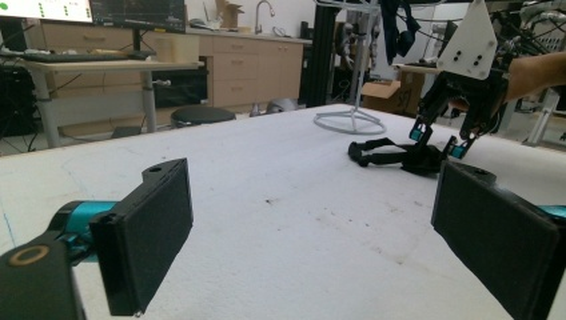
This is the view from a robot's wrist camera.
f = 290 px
point column 76, row 180 depth (metres): 0.279
closest to lens, point column 106, row 52 or point column 120, row 160: point column 120, row 160
distance between point column 539, row 187 and point column 120, row 160 (metres): 0.492
distance from point column 407, row 120 to point column 291, row 160 (metres): 0.377
distance between point column 251, row 199 and point column 106, row 52 (metres): 1.617
point column 251, row 199 or point column 291, row 160 farther away: point column 291, row 160
depth at point column 407, row 120 (metres): 0.625
camera range to point column 539, row 187 (metres): 0.342
